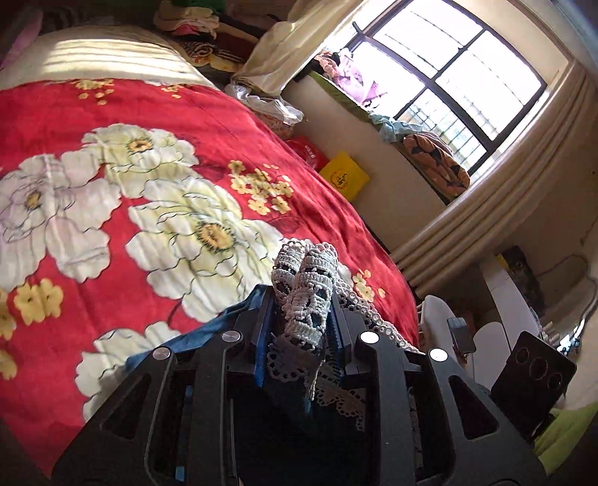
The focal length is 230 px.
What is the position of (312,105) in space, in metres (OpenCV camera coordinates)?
(0.108, -1.035, 1.574)

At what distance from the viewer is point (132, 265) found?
0.469 ft

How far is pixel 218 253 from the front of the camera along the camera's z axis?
0.207 metres

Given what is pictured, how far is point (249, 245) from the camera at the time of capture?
0.239m

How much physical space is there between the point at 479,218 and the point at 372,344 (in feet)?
4.809

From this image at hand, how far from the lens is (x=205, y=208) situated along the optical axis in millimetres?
232

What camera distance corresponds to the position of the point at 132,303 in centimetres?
12.7

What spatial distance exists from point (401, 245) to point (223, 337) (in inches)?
64.78

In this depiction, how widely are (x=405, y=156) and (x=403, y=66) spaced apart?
1237 mm

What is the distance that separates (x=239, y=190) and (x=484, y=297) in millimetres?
1487

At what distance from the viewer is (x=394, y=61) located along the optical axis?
166.7 cm

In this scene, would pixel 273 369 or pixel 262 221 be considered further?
pixel 262 221

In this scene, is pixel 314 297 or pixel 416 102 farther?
pixel 416 102

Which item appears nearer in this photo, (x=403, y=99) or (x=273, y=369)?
(x=273, y=369)

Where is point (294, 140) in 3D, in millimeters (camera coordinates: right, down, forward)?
(-26, -706, 1546)

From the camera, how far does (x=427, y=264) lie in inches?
50.56

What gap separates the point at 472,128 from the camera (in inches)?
60.04

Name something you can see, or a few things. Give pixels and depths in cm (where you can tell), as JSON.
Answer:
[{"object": "red blanket", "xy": [150, 231], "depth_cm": 16.9}, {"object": "barred window", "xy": [452, 71]}]
